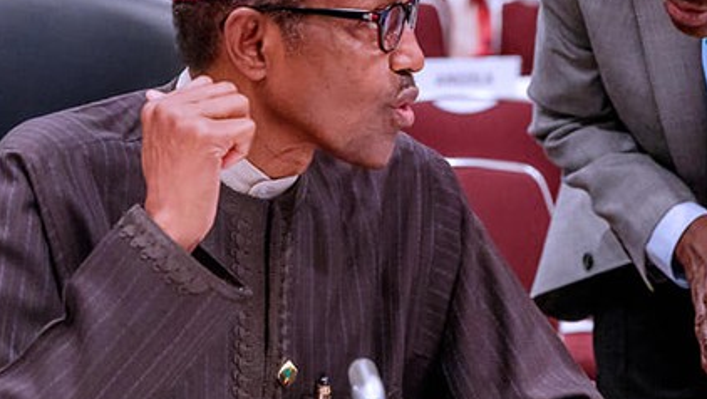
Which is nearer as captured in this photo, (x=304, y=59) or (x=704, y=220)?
(x=304, y=59)

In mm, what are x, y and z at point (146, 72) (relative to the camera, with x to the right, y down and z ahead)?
(-228, -140, 1850)

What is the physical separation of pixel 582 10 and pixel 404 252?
56cm

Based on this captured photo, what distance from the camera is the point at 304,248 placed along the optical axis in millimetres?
1664

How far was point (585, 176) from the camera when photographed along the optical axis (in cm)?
216

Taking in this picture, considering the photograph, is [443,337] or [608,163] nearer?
[443,337]

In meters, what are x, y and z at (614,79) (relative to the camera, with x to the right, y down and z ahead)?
(0.34, -0.16, 2.14)

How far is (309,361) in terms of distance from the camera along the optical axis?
5.43 feet

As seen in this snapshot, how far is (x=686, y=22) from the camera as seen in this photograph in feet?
5.91

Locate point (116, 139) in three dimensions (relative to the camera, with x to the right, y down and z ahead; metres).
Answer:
(-0.22, -0.06, 1.60)

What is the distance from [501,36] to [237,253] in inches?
164

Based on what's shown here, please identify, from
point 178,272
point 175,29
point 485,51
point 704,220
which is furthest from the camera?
point 485,51

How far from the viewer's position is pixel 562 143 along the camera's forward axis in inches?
87.8

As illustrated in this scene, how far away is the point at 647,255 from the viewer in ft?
6.87

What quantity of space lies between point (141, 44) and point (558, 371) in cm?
58

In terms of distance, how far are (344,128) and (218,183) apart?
0.62 feet

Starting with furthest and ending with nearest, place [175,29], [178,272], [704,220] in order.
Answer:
1. [704,220]
2. [175,29]
3. [178,272]

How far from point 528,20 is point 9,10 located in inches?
154

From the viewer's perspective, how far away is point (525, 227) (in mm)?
3069

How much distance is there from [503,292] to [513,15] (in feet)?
12.9

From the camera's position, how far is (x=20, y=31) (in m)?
1.80

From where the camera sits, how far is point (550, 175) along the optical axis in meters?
3.47

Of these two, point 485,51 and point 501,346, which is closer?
point 501,346
